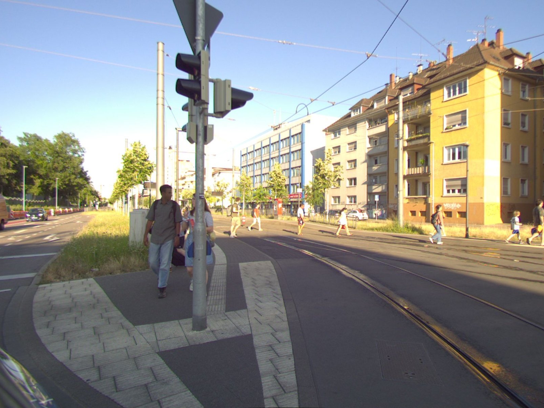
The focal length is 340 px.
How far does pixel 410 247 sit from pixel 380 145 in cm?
3779

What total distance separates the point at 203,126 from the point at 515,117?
3967 cm

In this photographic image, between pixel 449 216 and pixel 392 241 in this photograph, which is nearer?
pixel 392 241

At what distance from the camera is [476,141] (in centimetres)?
3182

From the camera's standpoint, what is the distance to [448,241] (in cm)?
1401

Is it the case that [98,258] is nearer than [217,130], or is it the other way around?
[217,130]

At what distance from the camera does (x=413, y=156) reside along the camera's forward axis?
4174 cm

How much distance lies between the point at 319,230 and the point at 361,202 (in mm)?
30851

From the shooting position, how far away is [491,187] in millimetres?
31572

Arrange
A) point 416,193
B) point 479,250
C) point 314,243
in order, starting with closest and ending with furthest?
point 479,250, point 314,243, point 416,193

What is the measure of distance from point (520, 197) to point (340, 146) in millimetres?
27561

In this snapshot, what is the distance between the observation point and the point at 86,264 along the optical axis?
819 centimetres

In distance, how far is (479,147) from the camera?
31.6 metres

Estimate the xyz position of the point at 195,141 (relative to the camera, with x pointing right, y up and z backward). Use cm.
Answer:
(-89, 72, -404)

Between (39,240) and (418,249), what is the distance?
54.8 ft

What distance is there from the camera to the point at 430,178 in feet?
130

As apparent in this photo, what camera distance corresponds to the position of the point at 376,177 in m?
49.8

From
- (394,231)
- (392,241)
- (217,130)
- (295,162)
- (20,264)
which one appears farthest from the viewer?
(295,162)

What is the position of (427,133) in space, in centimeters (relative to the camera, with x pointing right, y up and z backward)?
(1890, 836, -4024)

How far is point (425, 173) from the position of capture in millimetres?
40685

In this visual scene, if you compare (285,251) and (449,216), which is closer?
(285,251)

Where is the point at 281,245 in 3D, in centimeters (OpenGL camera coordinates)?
(36, -152, -1288)

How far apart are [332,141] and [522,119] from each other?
28.4 meters
